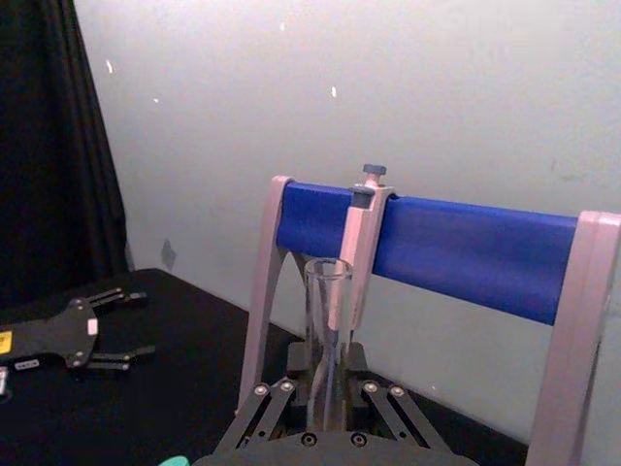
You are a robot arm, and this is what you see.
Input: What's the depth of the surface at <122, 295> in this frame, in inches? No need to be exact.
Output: about 17 inches
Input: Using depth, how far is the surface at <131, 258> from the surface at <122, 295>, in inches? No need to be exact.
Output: about 25 inches
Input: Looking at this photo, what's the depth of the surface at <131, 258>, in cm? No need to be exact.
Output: about 100 centimetres
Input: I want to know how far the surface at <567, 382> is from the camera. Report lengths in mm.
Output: about 224 millimetres
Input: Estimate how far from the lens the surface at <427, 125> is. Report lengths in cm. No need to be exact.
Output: about 39 centimetres
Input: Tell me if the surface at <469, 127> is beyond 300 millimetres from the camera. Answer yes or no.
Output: yes
